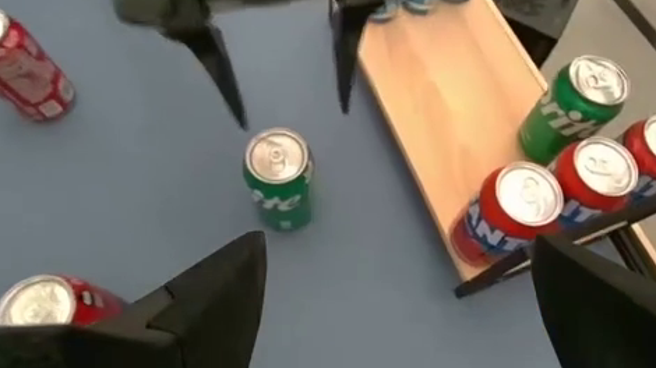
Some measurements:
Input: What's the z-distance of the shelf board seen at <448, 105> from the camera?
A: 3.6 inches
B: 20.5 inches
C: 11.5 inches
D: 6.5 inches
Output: B
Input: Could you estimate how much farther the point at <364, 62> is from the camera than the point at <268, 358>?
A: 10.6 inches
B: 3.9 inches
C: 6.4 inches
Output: B
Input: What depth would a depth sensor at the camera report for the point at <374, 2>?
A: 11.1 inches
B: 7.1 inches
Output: A
